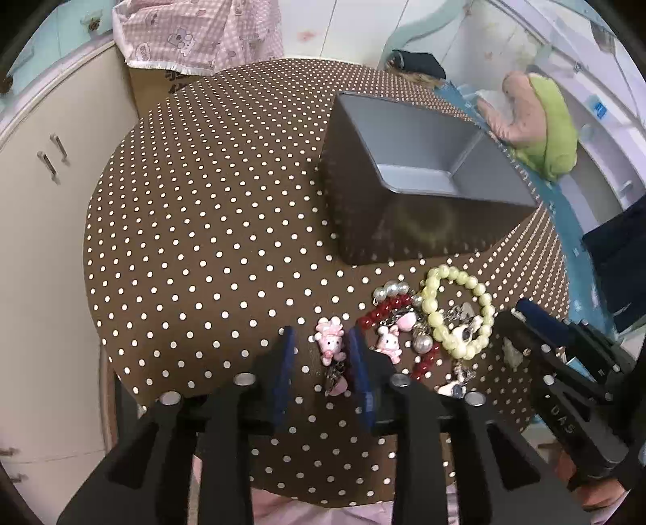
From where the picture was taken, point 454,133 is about 0.176 m away.
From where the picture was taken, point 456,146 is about 0.189 m away.
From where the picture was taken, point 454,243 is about 0.162 m away.
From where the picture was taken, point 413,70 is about 1.026 m away.
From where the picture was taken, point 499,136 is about 1.018 m away.
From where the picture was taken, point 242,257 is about 0.150 m away.
